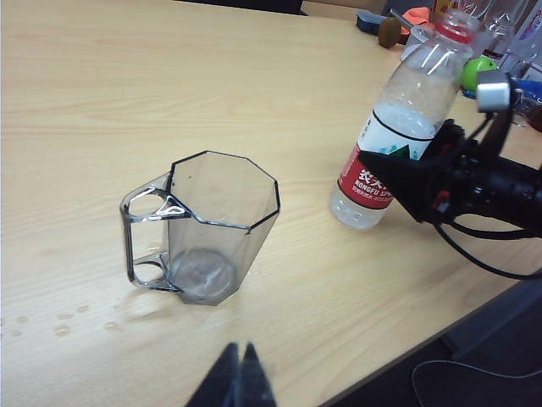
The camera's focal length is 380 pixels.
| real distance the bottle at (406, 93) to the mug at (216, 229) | 21.8cm |
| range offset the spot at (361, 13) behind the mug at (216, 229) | 93.9cm |
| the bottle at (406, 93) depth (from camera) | 34.7cm |
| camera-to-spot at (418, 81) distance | 34.0cm |
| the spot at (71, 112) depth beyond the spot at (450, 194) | 10.6cm |
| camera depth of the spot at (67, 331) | 27.4cm |
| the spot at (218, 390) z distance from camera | 7.9cm |
